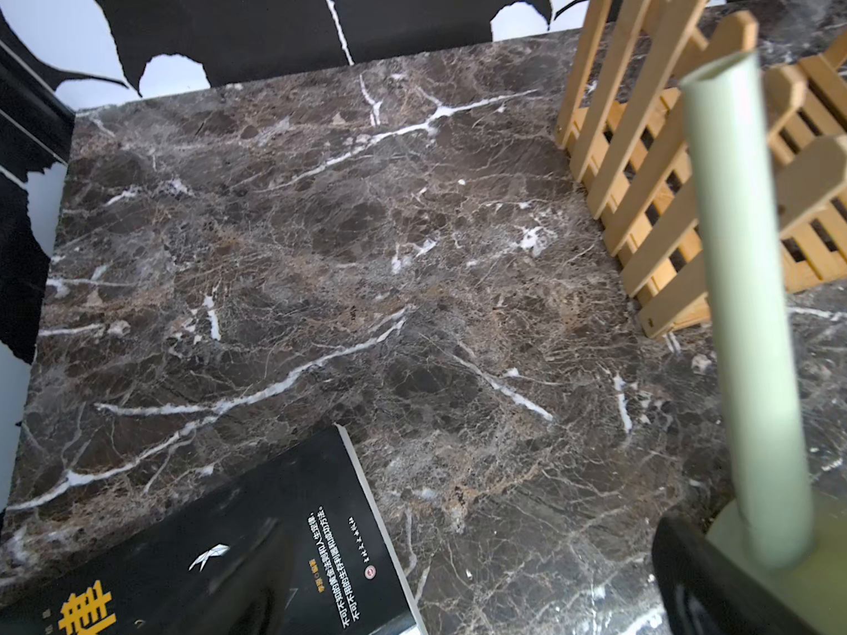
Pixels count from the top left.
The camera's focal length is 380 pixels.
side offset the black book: left: 4.5 centimetres
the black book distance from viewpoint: 8.2 centimetres
